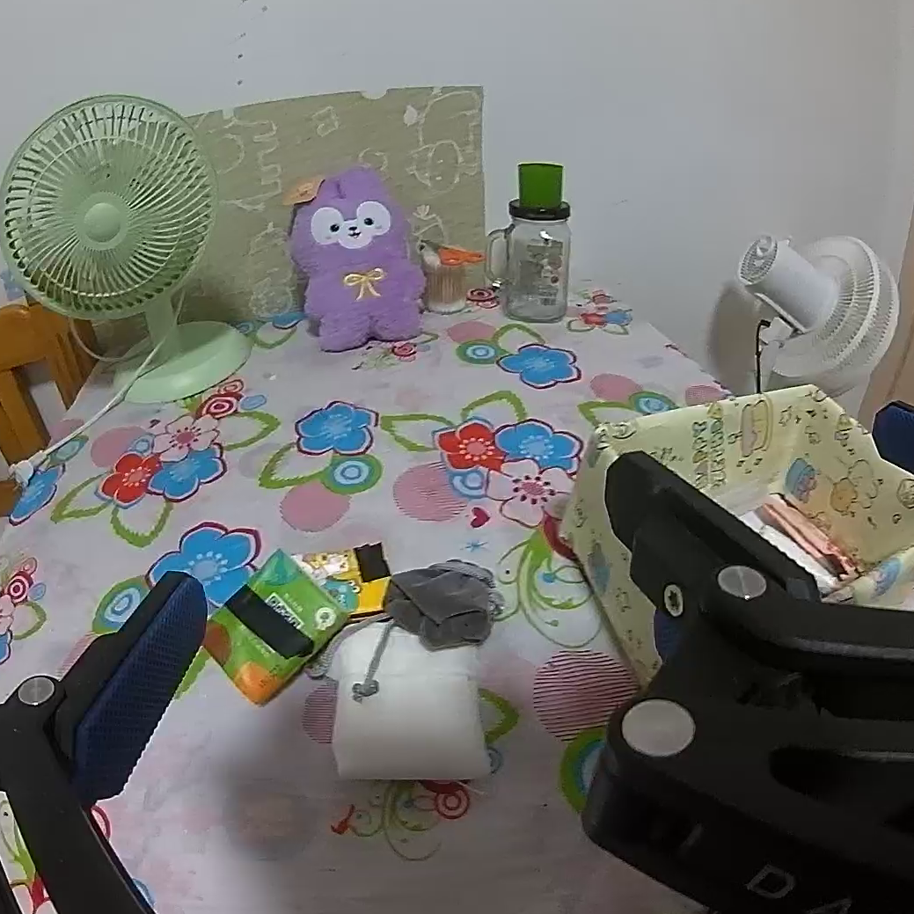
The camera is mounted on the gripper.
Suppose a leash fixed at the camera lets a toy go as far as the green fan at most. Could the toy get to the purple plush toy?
no
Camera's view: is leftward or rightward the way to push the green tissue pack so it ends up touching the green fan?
leftward
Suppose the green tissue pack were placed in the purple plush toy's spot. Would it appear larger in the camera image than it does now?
no
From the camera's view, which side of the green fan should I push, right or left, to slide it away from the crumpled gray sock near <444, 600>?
right
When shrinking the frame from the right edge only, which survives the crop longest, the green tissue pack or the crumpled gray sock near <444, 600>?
the green tissue pack
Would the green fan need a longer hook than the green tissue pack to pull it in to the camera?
yes
